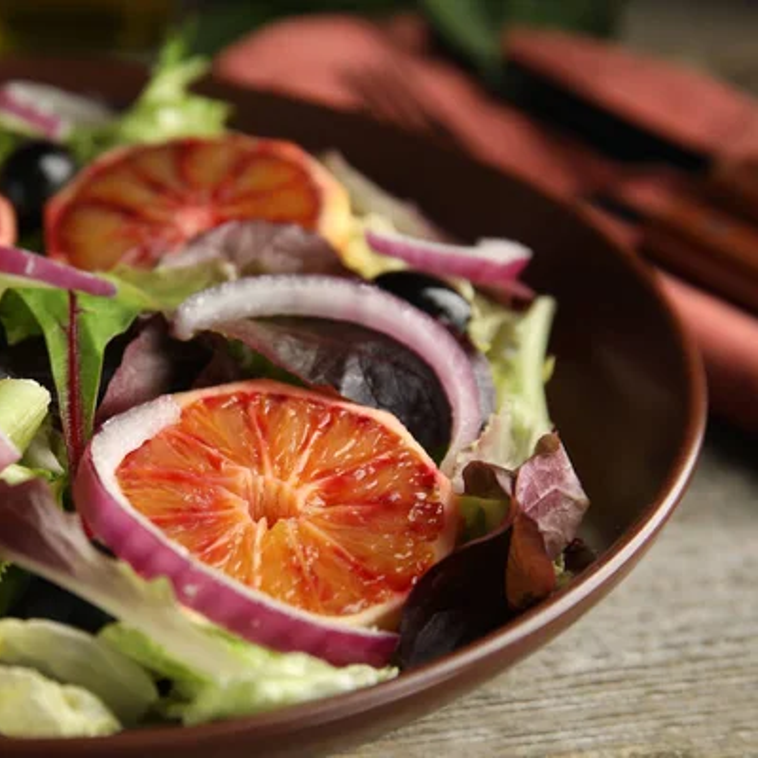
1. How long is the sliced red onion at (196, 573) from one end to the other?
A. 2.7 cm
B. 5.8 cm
B
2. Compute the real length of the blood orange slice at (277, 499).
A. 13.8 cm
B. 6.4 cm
B
